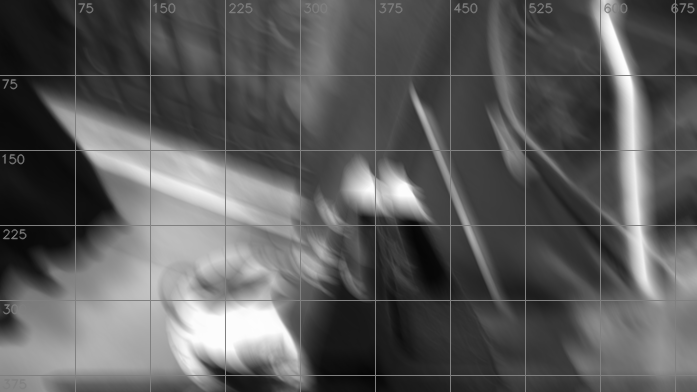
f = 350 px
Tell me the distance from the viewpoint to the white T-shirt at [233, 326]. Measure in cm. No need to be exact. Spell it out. ninety-five centimetres
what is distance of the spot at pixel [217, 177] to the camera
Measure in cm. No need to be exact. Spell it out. one hundred twenty-three centimetres
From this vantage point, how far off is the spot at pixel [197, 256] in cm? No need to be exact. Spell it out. one hundred thirty-seven centimetres
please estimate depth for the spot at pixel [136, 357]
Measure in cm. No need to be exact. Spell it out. one hundred thirteen centimetres
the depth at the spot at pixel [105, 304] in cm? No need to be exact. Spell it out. one hundred twenty-two centimetres
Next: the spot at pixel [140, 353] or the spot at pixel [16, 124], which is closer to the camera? the spot at pixel [16, 124]
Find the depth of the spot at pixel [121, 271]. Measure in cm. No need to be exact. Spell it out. one hundred thirty centimetres
